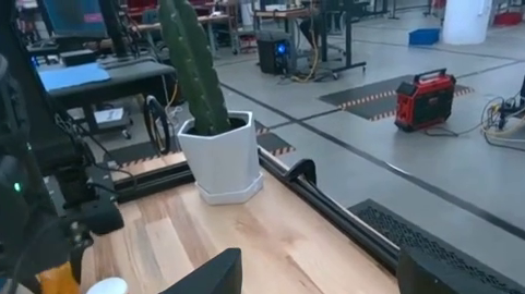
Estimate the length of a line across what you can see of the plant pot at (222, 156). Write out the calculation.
Real size ≈ 12.6 cm
Opposite edges: (190, 166), (257, 152)
Size in the image = √((257 - 190)² + (166 - 152)²) = 68 px
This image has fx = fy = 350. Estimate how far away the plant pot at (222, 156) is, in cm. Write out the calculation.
Depth = focal length × real size / size in the image = 350 × 12.6 / 68 = 64.9 cm
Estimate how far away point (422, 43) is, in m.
5.63
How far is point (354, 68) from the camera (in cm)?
511.8
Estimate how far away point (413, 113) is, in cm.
301.4
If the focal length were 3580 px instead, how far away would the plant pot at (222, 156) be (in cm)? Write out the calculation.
Depth = focal length × real size / size in the image = 3580 × 12.6 / 68 = 663.4 cm
